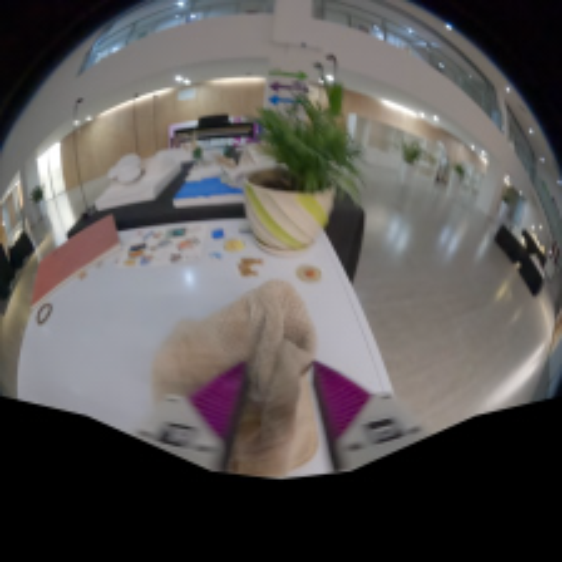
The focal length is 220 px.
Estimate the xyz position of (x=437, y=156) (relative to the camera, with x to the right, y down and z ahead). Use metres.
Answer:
(4.822, -3.802, 4.564)

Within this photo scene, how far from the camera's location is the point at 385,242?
2.11 meters

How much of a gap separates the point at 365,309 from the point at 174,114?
560.7 centimetres

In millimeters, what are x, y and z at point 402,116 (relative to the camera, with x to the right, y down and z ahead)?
(3273, -4411, 3892)

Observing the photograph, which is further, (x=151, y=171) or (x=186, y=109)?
(x=186, y=109)

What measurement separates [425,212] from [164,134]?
5872mm

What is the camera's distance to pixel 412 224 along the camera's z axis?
255.6 cm

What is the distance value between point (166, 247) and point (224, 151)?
3.714 ft

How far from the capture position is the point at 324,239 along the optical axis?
20.33 inches

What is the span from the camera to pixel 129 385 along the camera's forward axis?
227 mm

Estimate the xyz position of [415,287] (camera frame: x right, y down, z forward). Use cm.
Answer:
(114.7, 6.0, 163.3)

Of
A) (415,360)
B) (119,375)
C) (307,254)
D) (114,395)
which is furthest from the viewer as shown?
(415,360)

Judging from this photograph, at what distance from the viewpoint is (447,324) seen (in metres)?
1.33

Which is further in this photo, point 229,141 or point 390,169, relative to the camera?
point 390,169

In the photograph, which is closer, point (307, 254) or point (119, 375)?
point (119, 375)

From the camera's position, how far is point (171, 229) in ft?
1.67

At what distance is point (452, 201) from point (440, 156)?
6.128ft

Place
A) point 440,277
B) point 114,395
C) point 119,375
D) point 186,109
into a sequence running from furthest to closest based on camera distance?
point 186,109 → point 440,277 → point 119,375 → point 114,395

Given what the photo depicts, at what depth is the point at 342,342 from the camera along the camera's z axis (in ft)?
1.04

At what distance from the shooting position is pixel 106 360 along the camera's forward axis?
0.800 ft

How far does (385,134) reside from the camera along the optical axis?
4316 millimetres

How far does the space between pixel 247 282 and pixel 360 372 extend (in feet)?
0.80

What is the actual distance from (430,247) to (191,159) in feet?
8.47
